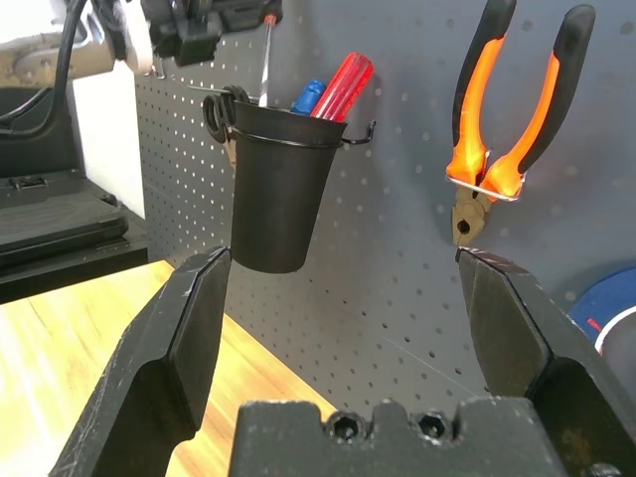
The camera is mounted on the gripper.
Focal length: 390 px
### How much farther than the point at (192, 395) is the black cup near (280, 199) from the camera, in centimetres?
19.0 cm

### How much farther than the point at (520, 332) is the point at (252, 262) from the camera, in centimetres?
21.1 cm

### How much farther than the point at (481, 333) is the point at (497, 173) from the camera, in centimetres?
11.7 cm

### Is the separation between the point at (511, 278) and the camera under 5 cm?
No

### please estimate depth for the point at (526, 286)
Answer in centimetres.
9.5 cm

